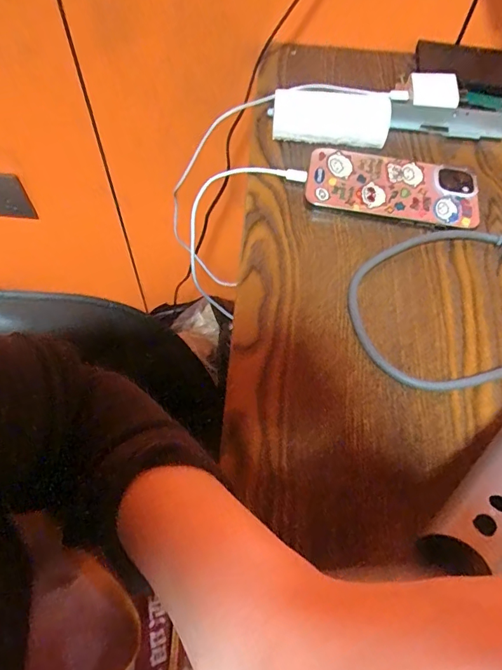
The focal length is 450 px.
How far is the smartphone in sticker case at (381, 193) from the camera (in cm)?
38.4
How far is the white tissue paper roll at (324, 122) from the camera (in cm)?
40.3
